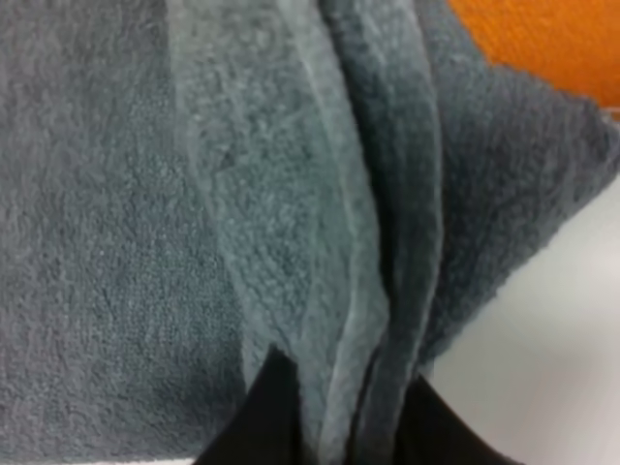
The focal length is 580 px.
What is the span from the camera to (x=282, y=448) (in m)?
0.080

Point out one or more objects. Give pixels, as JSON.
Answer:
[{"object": "towel", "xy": [291, 195]}]

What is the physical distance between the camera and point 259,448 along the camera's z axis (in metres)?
0.080

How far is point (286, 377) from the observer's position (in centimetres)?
10.0
